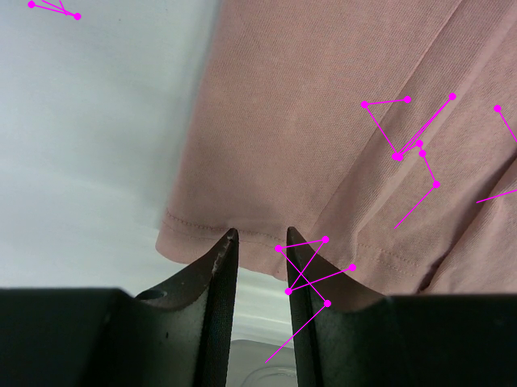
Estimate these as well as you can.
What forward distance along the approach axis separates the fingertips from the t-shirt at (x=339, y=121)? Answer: 3.0 cm
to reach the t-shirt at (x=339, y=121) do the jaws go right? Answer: Yep
